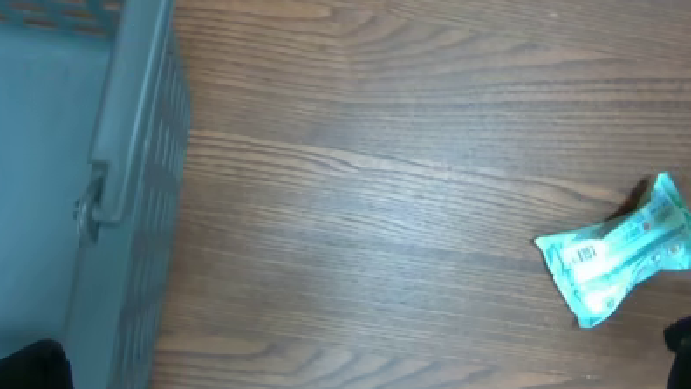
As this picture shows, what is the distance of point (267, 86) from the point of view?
18.72 inches

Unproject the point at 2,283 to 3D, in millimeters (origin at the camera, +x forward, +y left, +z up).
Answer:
(442, 263, -68)

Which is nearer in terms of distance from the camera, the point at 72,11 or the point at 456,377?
the point at 72,11

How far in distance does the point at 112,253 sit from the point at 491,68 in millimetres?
377

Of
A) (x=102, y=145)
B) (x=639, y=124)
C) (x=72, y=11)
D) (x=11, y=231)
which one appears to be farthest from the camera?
(x=639, y=124)

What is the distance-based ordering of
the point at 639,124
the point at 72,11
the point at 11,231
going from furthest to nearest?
the point at 639,124 > the point at 11,231 > the point at 72,11

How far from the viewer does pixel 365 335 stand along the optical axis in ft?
1.519

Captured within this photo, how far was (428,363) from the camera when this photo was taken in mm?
465

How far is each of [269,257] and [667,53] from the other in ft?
1.319

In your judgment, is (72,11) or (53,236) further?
(53,236)

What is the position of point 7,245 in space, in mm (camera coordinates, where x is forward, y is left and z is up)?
(445, 261, -39)

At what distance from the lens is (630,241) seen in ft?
1.533

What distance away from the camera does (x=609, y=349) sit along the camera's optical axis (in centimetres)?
47.6

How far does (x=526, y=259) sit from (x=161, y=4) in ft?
1.231

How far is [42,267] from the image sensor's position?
0.445 meters

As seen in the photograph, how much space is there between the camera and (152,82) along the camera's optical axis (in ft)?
0.649

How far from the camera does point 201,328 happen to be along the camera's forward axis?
0.455m

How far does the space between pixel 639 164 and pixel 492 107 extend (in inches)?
5.57

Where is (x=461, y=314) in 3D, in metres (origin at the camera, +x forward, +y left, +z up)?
(0.470, -0.096, -0.099)

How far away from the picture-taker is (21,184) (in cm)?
45.0

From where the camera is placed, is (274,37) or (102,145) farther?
(274,37)

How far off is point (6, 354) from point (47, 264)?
73mm

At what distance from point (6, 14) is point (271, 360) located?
1.093 ft
